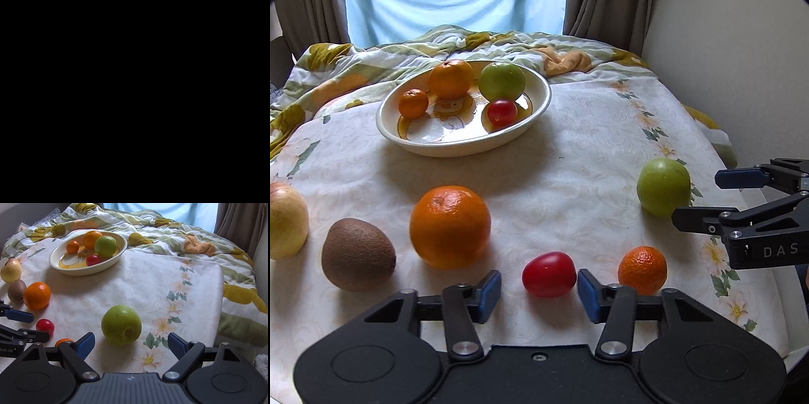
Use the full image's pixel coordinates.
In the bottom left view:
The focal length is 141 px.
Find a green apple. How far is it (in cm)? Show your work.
Pixel: (121, 325)
Opposite edges: (109, 308), (133, 342)
Apparent size = √((133 - 109)² + (342 - 308)²) = 42 px
Real size ≈ 5.1 cm
Distance = focal length × real size / apparent size = 141 × 5.1 / 42 = 17.1 cm
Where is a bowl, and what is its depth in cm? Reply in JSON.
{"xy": [83, 271], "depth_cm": 25.5}
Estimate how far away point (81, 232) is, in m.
0.800
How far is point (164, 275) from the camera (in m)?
0.281
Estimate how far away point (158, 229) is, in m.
0.922
